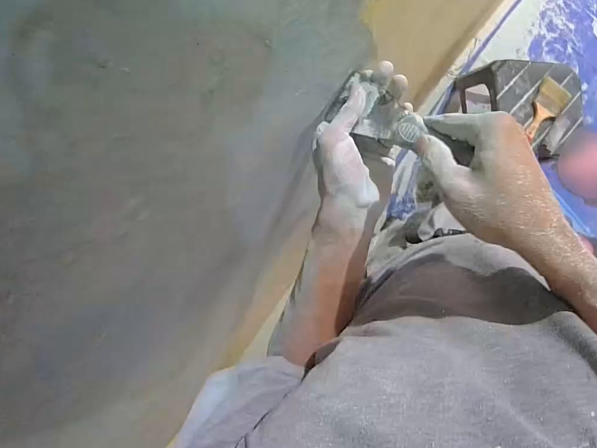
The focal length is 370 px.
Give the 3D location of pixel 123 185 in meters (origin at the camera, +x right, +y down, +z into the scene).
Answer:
(-0.087, -0.018, 0.164)

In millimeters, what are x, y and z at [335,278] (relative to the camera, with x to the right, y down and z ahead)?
(34, 51, 341)

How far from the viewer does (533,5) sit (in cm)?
103.7

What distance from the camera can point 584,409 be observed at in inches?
5.49

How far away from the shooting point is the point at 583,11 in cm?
97.2

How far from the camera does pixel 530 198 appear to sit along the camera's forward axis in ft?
0.61

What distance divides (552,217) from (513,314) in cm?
9.3

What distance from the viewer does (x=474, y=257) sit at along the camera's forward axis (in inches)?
12.51

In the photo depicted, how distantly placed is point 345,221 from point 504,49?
1.26 metres

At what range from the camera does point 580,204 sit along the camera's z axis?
1.12 m

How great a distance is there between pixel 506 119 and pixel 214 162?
0.638ft

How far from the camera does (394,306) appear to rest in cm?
32.2

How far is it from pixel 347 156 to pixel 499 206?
0.15 m

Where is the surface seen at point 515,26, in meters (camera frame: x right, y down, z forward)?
(0.803, -0.782, 1.079)

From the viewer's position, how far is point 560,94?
0.71m

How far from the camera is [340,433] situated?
17.9 centimetres
